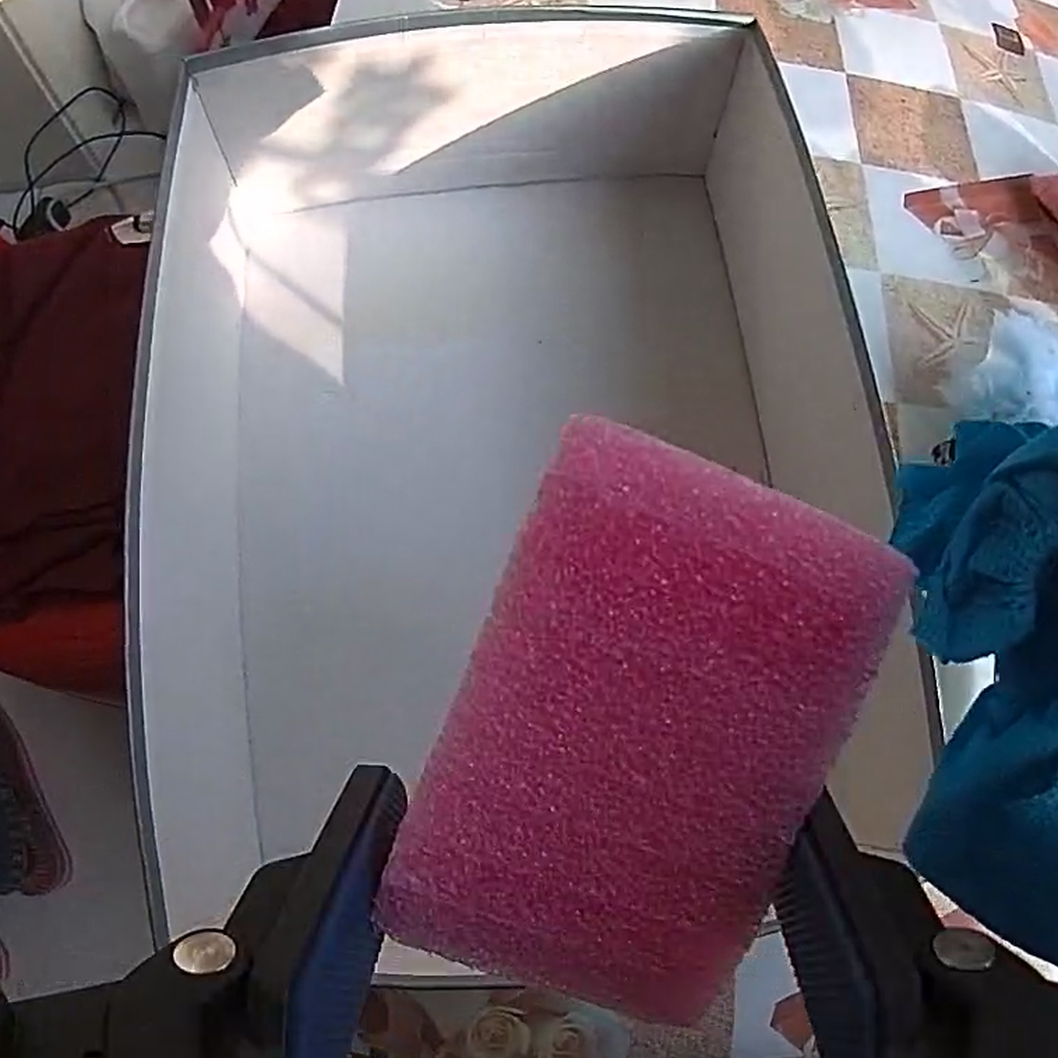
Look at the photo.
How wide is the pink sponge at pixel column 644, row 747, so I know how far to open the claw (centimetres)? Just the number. 5
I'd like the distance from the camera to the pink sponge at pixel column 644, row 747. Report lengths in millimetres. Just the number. 99
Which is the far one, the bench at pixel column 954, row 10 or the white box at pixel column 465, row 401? bench
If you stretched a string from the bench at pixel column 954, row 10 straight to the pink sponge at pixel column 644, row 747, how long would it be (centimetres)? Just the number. 50
